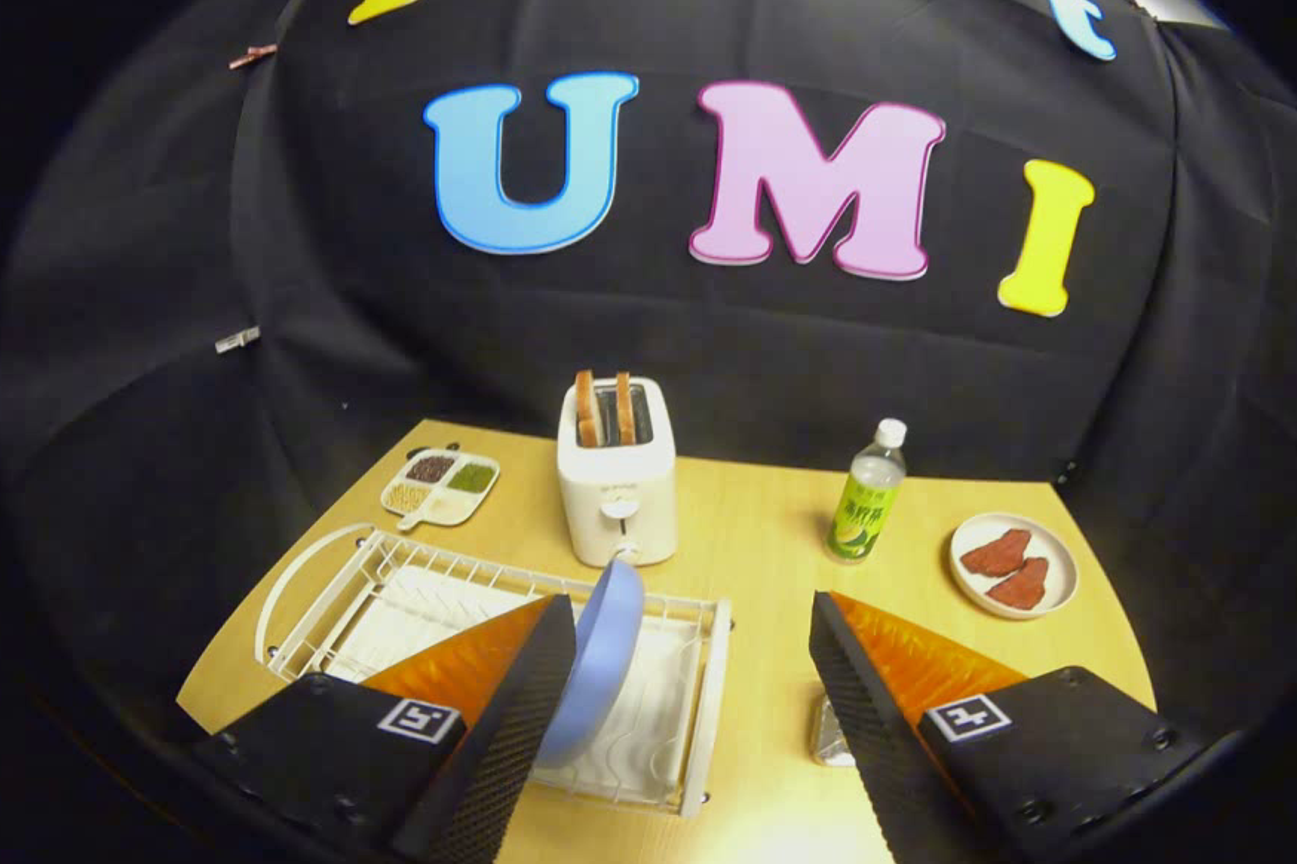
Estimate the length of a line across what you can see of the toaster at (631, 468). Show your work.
Physical size ≈ 11.7 cm
Edge pixels: (557, 470), (674, 468)
Size in the image = √((674 − 557)² + (470 − 468)²) = 117 px
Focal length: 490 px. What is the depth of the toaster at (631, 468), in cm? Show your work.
Distance from the camera = focal length × physical size ÷ size in the image = 490 × 11.7 ÷ 117 = 49.0 cm
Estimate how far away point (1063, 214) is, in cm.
59.5
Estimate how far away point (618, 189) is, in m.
0.61
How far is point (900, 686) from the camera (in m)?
0.09
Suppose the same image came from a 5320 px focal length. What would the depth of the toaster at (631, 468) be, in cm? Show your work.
Distance from the camera = focal length × physical size ÷ size in the image = 5320 × 11.7 ÷ 117 = 532.0 cm
